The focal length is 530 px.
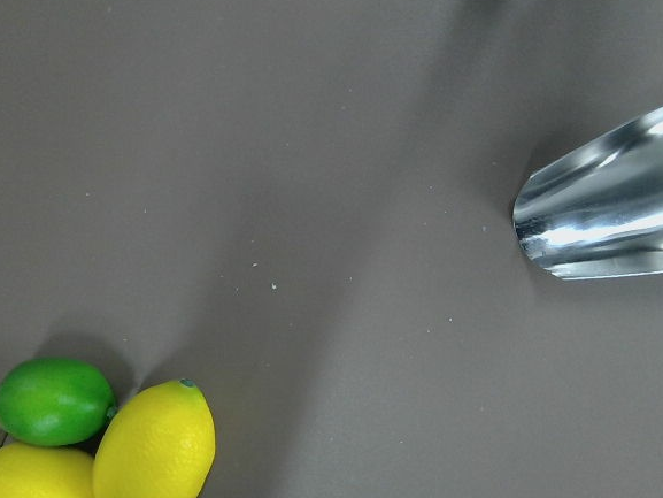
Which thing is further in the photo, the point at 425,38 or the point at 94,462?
the point at 425,38

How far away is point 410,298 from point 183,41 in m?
0.228

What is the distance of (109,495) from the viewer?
12.13 inches

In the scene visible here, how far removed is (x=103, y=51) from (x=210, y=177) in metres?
0.113

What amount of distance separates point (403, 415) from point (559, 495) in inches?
4.39

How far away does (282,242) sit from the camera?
0.353m

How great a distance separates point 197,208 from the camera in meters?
0.357

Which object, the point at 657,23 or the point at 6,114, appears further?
the point at 6,114

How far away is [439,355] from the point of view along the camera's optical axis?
0.345m

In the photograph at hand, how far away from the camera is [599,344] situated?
337 millimetres

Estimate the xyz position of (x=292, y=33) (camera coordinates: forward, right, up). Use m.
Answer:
(0.352, -0.026, 0.142)

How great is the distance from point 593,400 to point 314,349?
7.21 inches

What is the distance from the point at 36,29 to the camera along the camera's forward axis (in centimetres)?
36.6

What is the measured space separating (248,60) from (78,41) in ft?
0.387

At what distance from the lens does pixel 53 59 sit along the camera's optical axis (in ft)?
1.198

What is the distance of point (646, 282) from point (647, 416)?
86 mm

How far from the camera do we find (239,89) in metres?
0.355

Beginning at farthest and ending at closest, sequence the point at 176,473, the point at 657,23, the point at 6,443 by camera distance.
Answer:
1. the point at 6,443
2. the point at 657,23
3. the point at 176,473

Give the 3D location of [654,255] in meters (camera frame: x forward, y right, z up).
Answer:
(0.319, 0.197, -0.004)

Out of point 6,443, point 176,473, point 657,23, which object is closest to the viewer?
point 176,473

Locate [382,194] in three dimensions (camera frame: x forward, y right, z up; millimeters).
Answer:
(347, 33, 35)

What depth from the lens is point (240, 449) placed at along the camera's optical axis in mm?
356
